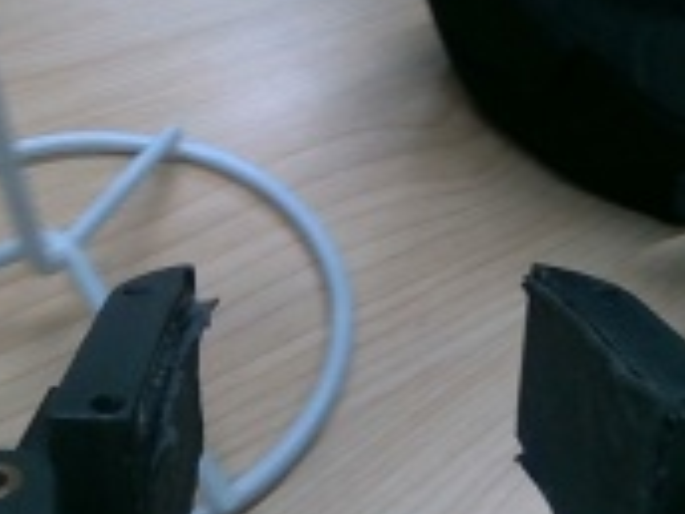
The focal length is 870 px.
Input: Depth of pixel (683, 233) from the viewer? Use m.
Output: 0.254 meters
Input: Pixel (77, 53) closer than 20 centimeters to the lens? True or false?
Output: False
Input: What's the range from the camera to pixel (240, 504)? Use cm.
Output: 18.3 centimeters
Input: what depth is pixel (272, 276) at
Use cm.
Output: 23.0 centimeters
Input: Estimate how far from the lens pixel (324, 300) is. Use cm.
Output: 22.6 centimeters
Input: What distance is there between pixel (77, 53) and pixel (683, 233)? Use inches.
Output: 7.9 inches
